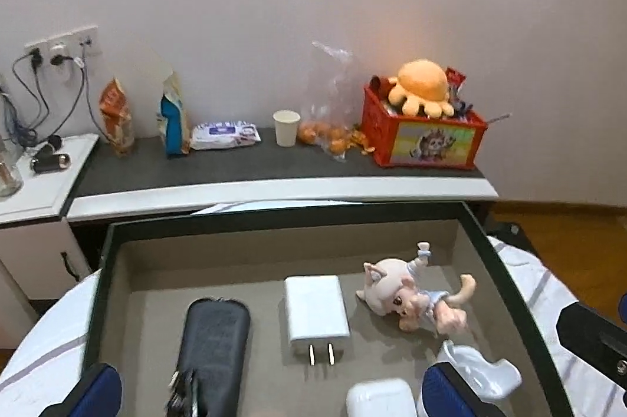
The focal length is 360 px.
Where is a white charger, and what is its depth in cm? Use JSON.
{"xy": [318, 324], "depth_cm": 23.3}
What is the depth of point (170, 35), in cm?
83.4
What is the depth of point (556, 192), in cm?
135.9
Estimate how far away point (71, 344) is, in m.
0.24
